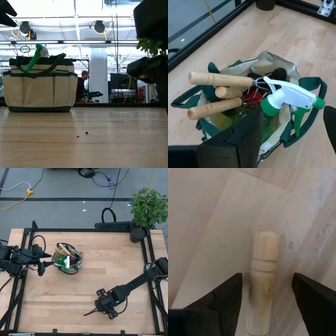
Report the point-to-point distance between the surface at (x=203, y=123) and the green spray bottle seen at (x=286, y=101). -> Best guess: 11.6 cm.
Which is farther from the spot the photo was taken from, the surface at (x=180, y=7) or the green spray bottle seen at (x=286, y=101)? -> Looks like the surface at (x=180, y=7).
I'm trying to figure out how much farther back the surface at (x=195, y=30) is than the surface at (x=203, y=123). Any idea? -> My estimate is 180.0 cm.
Give me the range from the camera to the surface at (x=301, y=33). -> Close to 56.9 cm.
Is the surface at (x=291, y=125) more remote from the camera than the surface at (x=183, y=86)? -> No.
Length of the straight line joining the surface at (x=301, y=33) and the surface at (x=180, y=7)? -> The distance is about 231.5 cm.
